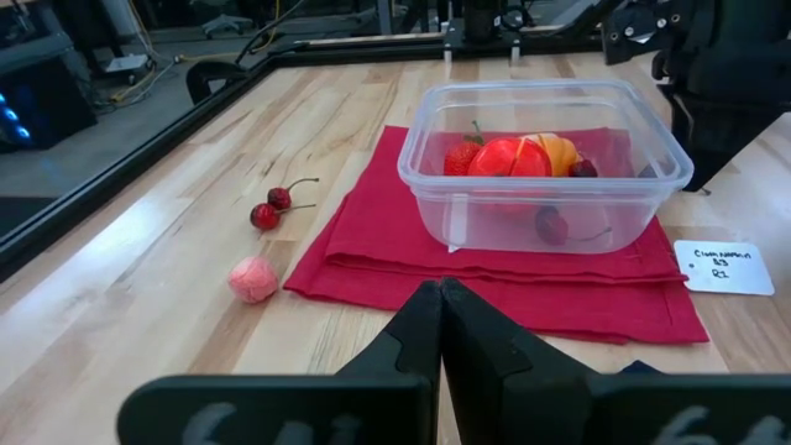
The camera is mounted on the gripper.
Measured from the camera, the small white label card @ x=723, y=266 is 25.8 centimeters away.
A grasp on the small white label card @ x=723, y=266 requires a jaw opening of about 5.5 centimeters.
